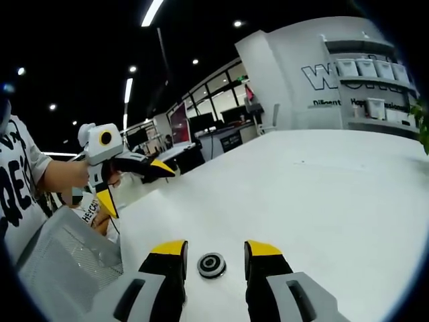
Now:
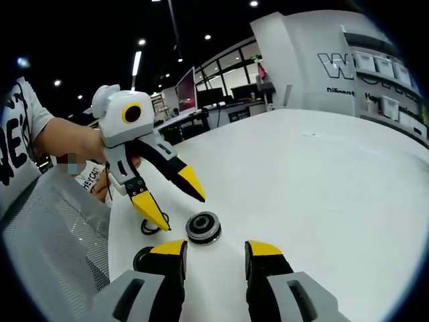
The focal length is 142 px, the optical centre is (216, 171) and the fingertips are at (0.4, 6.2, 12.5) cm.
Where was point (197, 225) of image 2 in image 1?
[206, 265]
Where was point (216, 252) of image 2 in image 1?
[222, 285]
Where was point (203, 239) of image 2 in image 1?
[211, 276]
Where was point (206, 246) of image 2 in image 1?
[214, 280]
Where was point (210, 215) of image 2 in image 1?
[216, 255]
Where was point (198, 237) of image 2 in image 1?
[207, 274]
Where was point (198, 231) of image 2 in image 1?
[207, 269]
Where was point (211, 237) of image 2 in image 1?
[218, 274]
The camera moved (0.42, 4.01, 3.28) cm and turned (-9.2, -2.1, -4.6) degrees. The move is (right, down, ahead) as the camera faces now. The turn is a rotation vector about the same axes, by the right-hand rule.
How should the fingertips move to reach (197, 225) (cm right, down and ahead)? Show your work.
In image 1: (206, 265)
Lens distortion: too large to triangulate
Depth ≈ 15.9 cm
Right of the camera ≈ -2.3 cm
Down from the camera ≈ 6.5 cm
From the fingertips = (right, down, depth) − fingertips = (-2.3, 6.5, 15.9) − (0.4, 6.2, 12.5) = (-2.7, 0.3, 3.4) cm
If I closed now, would that point be between the fingertips? no
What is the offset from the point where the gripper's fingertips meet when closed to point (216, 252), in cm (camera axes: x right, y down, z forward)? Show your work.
In image 1: (222, 285)
Lens distortion: too large to triangulate
Depth ≈ 14.1 cm
Right of the camera ≈ 0.0 cm
Down from the camera ≈ 9.2 cm
From the fingertips = (right, down, depth) − fingertips = (0.0, 9.2, 14.1) − (0.4, 6.2, 12.5) = (-0.4, 3.0, 1.6) cm
If I closed now, would that point be between the fingertips? no
